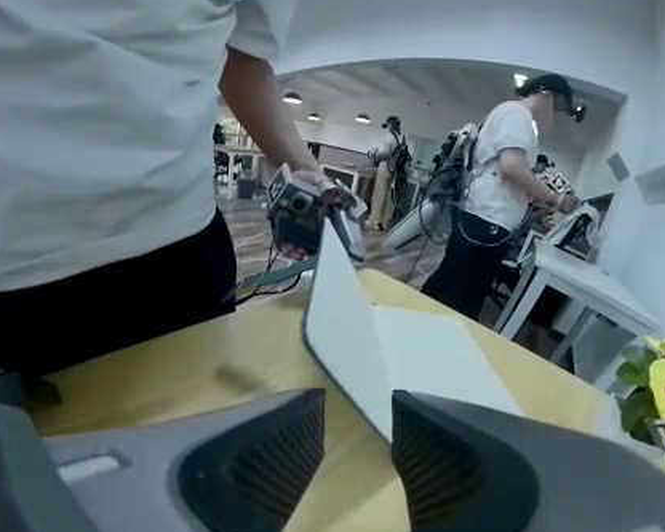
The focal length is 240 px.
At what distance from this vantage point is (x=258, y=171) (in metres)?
3.853

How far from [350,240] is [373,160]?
133.21 inches

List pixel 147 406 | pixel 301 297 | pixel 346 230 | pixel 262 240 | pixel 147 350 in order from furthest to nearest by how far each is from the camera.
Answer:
pixel 262 240
pixel 301 297
pixel 346 230
pixel 147 350
pixel 147 406

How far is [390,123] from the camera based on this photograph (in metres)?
3.057

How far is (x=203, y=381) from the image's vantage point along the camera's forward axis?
0.205 metres

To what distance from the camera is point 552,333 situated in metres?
1.622

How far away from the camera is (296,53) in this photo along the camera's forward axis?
3.369 meters

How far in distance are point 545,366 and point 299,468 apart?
15.71 inches

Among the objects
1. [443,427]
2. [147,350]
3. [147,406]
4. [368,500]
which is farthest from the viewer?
[147,350]

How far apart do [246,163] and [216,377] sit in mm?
4288

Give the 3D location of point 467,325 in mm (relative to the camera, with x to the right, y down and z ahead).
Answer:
(220, 97, 355)

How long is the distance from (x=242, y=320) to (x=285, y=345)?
71 mm

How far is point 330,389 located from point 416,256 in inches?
109.12

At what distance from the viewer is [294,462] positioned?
7.8 centimetres

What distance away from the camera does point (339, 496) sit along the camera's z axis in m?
0.124

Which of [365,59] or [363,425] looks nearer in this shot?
[363,425]

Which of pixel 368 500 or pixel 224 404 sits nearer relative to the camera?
pixel 368 500

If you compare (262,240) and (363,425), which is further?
(262,240)

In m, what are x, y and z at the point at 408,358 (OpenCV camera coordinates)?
(0.085, 0.105, 0.255)

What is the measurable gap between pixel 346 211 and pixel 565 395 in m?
0.412

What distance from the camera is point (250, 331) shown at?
0.915ft

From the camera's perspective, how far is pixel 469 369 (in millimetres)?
251

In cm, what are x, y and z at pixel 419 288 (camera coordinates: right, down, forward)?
(76.8, 19.7, 204.8)
